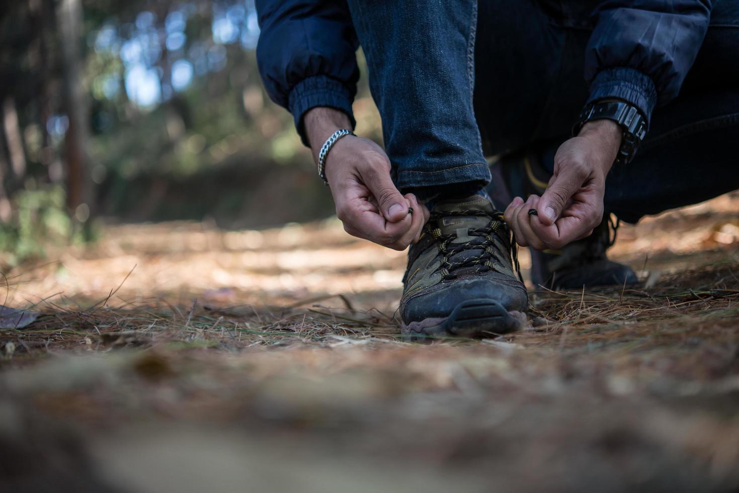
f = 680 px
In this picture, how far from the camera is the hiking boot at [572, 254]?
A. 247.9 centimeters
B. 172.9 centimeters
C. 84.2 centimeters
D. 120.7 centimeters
C
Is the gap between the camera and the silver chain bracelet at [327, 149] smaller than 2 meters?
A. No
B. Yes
B
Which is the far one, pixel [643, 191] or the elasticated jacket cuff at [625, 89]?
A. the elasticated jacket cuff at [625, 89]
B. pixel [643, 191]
B
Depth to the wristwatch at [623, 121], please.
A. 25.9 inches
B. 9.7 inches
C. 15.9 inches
A
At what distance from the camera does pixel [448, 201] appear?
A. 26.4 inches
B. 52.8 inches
A
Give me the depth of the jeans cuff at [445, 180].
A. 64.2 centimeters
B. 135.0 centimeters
A
